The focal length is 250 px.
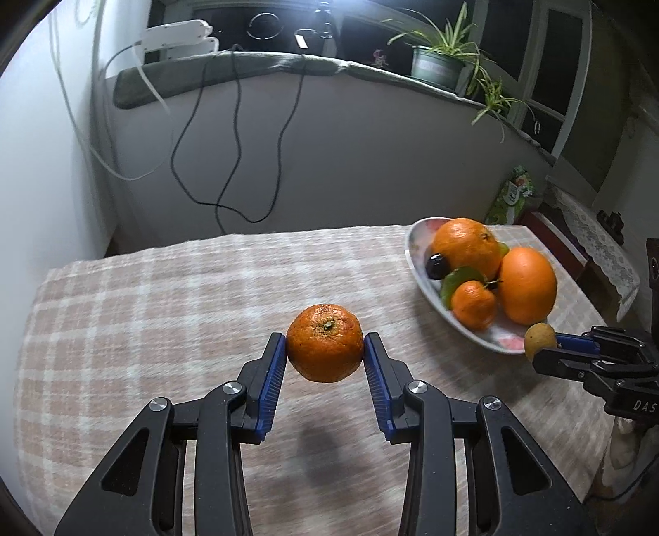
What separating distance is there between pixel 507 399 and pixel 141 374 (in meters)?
0.29

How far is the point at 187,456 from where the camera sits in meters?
0.10

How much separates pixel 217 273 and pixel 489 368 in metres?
0.25

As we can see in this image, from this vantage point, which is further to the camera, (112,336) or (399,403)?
(112,336)

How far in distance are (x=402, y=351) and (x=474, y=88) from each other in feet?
2.02

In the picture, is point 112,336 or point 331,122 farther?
point 331,122

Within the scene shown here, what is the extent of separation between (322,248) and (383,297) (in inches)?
3.08

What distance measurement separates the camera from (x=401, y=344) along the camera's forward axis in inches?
7.39

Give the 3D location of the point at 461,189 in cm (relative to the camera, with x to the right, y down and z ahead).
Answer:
(42.3, -25.5, 71.3)

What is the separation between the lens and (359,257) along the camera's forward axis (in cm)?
25.4

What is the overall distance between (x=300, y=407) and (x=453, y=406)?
3.99 inches

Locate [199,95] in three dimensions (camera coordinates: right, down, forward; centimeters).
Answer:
(-21.8, -29.5, 31.6)

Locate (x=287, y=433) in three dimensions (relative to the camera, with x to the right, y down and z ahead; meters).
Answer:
(-0.025, 0.099, 0.128)

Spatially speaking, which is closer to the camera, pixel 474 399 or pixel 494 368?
pixel 474 399

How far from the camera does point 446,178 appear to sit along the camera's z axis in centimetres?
66.3

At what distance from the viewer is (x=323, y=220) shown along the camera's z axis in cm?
63.2

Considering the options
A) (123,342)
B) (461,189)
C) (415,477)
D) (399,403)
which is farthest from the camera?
(461,189)

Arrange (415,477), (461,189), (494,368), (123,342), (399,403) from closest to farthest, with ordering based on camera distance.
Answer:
1. (415,477)
2. (399,403)
3. (123,342)
4. (494,368)
5. (461,189)

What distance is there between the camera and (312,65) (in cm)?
35.1

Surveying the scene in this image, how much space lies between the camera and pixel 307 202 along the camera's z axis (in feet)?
1.89

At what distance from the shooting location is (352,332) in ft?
0.37

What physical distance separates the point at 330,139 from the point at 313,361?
48.5 centimetres

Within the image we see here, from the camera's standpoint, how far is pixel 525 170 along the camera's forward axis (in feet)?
2.27
